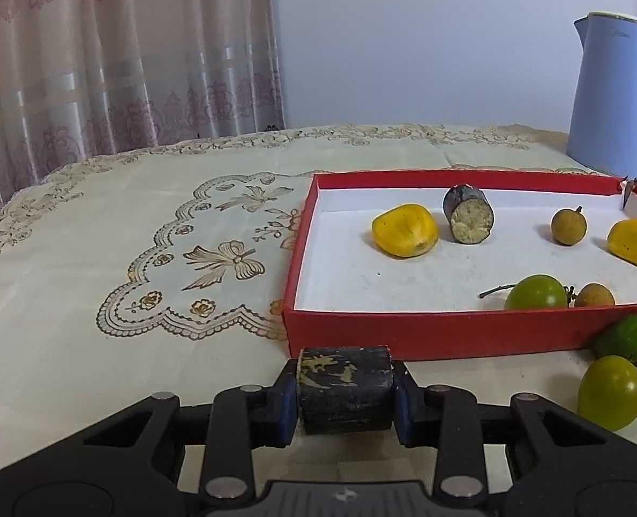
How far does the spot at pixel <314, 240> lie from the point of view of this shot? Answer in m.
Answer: 0.303
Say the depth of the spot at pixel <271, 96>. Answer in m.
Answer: 1.329
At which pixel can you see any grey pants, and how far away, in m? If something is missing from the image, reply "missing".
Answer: missing
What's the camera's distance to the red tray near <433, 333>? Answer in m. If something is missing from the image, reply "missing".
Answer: 0.180
